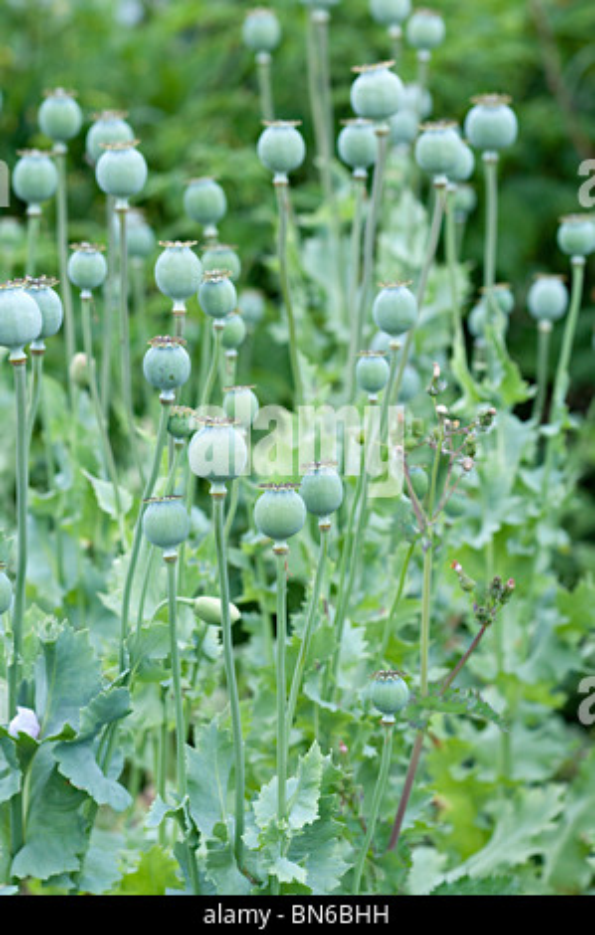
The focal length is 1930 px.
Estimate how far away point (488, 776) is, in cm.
219.6
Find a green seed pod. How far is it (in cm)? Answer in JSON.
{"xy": [217, 452], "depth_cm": 142.8}
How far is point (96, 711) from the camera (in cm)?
154.9
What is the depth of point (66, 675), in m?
1.59
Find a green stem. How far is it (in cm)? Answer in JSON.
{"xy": [20, 569], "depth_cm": 155.9}
